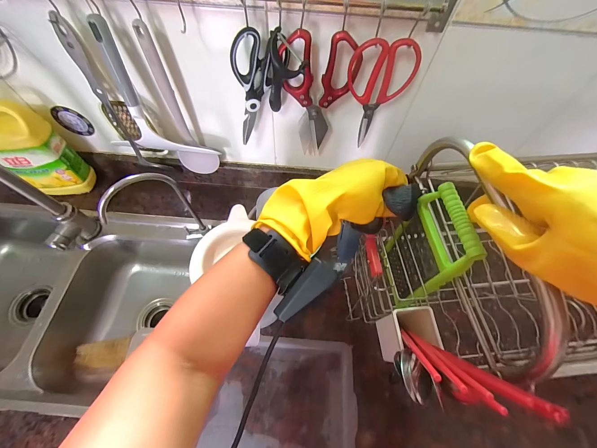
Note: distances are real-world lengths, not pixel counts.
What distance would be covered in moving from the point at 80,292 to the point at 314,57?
71.0cm

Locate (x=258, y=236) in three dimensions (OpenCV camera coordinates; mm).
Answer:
(-39, 13, 258)

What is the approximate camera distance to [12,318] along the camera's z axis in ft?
2.29

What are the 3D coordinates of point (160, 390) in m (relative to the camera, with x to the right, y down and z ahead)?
(-0.098, 0.117, 0.185)

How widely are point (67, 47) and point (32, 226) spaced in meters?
0.66

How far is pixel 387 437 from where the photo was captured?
44.7 cm

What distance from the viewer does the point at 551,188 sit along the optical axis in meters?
0.16

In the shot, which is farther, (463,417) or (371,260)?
(463,417)

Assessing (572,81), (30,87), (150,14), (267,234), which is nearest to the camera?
(267,234)

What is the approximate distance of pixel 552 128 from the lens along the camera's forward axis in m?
0.51

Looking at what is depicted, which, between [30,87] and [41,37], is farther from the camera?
[30,87]

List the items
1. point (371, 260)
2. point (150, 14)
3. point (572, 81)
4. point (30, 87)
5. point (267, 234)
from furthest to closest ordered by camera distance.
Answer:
point (30, 87), point (572, 81), point (150, 14), point (371, 260), point (267, 234)

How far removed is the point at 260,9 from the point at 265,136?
22.5 cm

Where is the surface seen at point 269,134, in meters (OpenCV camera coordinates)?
(-0.060, -0.188, 0.555)

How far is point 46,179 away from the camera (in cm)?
60.6

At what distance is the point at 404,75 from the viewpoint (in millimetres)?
423

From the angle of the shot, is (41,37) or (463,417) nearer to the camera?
(41,37)

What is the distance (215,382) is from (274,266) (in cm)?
11.7

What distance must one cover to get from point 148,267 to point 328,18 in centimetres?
72.6

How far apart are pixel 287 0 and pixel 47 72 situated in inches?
17.41

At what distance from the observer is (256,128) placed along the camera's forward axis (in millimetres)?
537

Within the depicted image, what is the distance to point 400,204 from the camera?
12.29 inches

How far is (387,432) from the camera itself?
45.0cm
